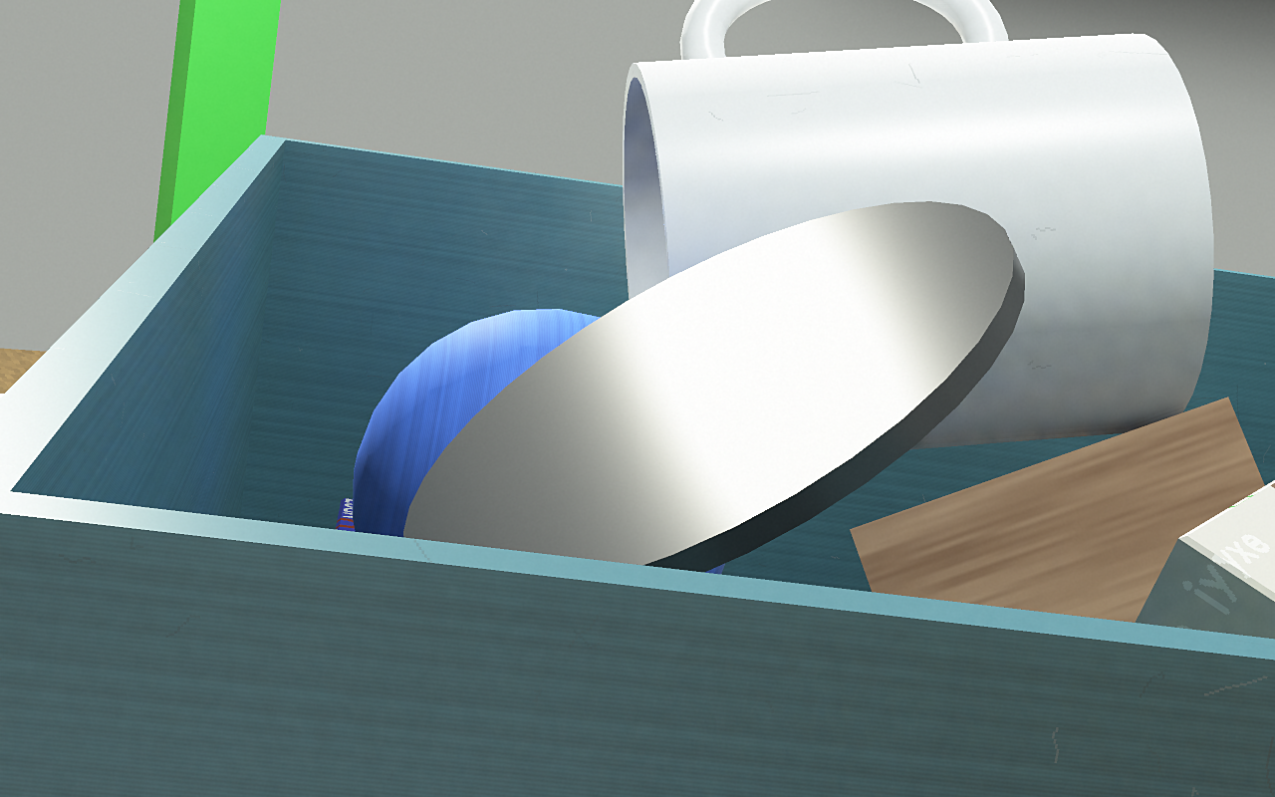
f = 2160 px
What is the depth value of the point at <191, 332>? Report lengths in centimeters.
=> 30.7 cm
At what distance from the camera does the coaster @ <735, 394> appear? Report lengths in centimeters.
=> 29.9 cm
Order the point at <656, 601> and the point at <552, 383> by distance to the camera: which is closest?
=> the point at <656, 601>
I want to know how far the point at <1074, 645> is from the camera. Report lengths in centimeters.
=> 15.8 cm
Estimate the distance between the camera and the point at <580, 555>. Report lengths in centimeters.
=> 27.8 cm
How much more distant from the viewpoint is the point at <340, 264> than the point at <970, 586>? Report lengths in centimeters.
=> 8.5 cm
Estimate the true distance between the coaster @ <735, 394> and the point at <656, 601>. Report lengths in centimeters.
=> 14.6 cm
